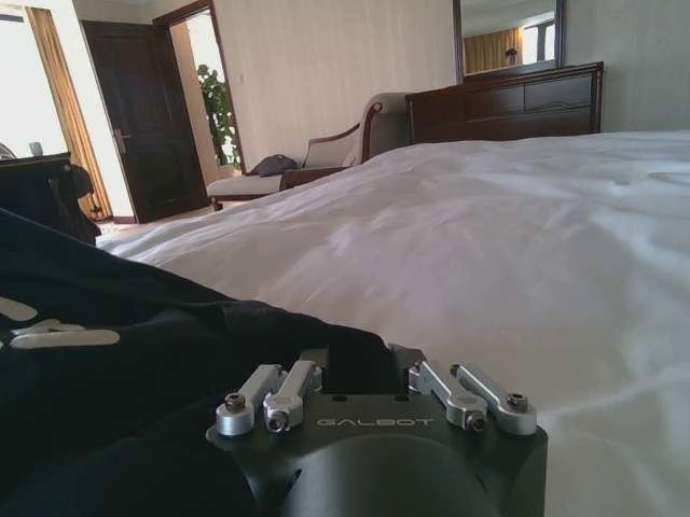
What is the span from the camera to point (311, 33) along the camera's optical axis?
358.6cm

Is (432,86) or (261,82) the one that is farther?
(261,82)

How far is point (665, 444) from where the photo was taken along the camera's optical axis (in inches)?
6.47

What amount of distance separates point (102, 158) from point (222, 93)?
4.880 feet

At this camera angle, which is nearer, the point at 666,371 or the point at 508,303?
the point at 666,371

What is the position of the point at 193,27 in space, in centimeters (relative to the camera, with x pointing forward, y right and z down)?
(455.9, -159.4, -254.6)

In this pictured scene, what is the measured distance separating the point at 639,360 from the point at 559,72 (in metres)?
2.66

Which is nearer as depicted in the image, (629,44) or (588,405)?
(588,405)

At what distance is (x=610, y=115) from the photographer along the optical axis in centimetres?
268.3

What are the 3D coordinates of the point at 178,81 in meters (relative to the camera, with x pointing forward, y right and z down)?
(4.689, -1.805, -2.012)

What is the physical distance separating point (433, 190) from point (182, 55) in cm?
497.5

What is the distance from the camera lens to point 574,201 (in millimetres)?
460

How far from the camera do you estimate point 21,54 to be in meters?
4.32

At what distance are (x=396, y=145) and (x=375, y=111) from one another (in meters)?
0.42

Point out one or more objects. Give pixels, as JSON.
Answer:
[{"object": "T-shirt", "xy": [130, 367]}]

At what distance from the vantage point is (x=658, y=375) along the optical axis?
0.656 ft

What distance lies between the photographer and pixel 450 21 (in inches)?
117.95

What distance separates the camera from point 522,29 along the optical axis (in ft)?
9.05
